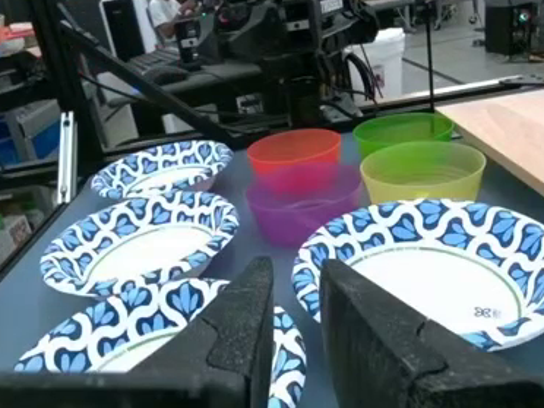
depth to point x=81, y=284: 16 inches
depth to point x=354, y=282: 4 inches
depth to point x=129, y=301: 13 inches
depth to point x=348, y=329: 3 inches
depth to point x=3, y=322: 15 inches
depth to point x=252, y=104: 32 inches
